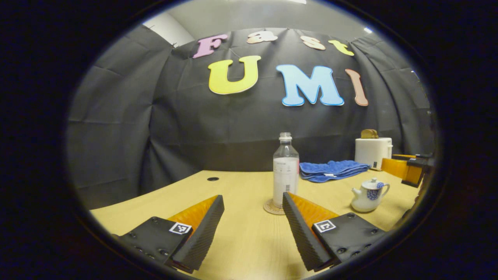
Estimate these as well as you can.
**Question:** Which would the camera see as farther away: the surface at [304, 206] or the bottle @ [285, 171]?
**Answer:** bottle @ [285, 171]

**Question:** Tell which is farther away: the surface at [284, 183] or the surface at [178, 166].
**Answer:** surface at [178, 166]

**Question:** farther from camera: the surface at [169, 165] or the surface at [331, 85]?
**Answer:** surface at [169, 165]

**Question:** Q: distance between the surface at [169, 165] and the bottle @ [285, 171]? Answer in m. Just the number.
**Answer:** 0.743

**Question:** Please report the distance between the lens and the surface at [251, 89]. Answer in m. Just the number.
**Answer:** 0.639

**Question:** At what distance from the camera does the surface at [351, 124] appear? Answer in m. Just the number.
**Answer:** 0.547

